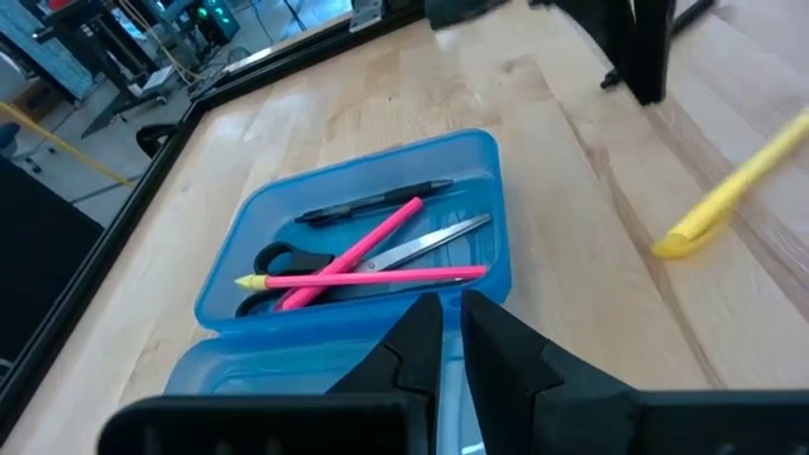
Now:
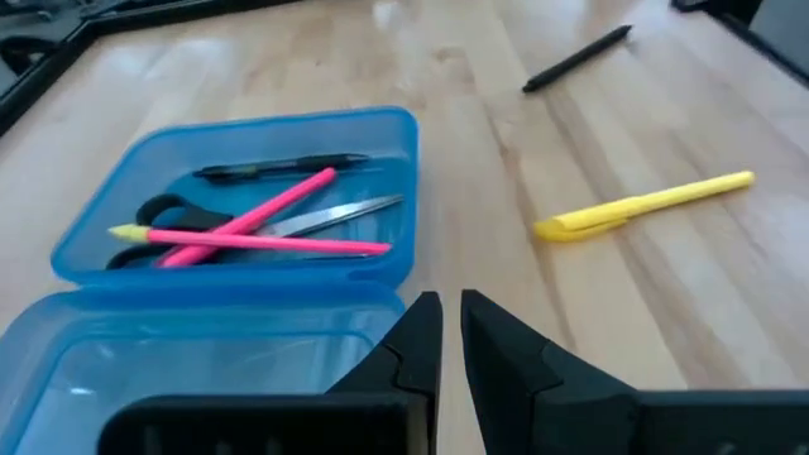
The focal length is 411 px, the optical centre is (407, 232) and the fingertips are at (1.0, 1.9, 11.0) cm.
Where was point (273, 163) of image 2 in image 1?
[364, 200]
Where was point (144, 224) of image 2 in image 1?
[261, 272]
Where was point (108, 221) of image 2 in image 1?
[233, 273]
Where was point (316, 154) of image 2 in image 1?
[402, 186]
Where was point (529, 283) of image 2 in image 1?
[644, 293]
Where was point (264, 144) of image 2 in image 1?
[353, 184]
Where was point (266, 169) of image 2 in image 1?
[358, 207]
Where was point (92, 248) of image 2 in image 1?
[225, 298]
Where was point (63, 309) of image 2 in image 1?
[208, 354]
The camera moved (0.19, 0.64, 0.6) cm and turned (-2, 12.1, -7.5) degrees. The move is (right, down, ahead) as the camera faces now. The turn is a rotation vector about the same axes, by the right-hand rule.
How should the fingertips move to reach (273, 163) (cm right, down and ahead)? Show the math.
Match in image 1: (364, 200)
Lens distortion: small
Corrected for the turn = (364, 200) rotated by (2, -12.1, 7.5) degrees = (279, 172)
Shift in y = 172 - 163 = 9 px, too small to triangulate
Depth by eye ≈ 31.2 cm
Right of the camera = (x - centre x) * depth / focal length = (273 - 407) * 31.2 / 411 = -10.2 cm
Down from the camera = (y - centre y) * depth / focal length = (163 - 232) * 31.2 / 411 = -5.2 cm
From the fingertips = (right, down, depth) - fingertips = (-10.2, -5.2, 31.2) - (1.0, 1.9, 11.0) = (-11.2, -7.1, 20.2) cm
Between the fingers? no
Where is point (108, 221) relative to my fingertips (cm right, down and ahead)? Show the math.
Match in image 1: (233, 273)
Lens distortion: small, but the shift is too small to rely on once the turn is undone
Depth by eye ≈ 26.9 cm
Right of the camera ≈ -19.9 cm
Down from the camera ≈ -0.7 cm
From the fingertips = (right, down, depth) - fingertips = (-19.9, -0.7, 26.9) - (1.0, 1.9, 11.0) = (-20.9, -2.6, 15.9) cm
Between the fingers? no
